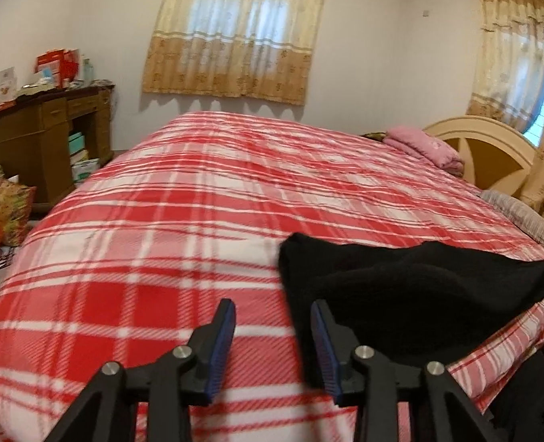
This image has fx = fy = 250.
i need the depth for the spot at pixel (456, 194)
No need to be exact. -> That's 82 centimetres.
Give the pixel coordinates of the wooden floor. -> I don't see the wooden floor anywhere in the frame.
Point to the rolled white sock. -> This image doesn't seem to have a rolled white sock in it.
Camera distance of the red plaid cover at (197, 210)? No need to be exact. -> The camera is 25 centimetres from the red plaid cover at (197, 210).
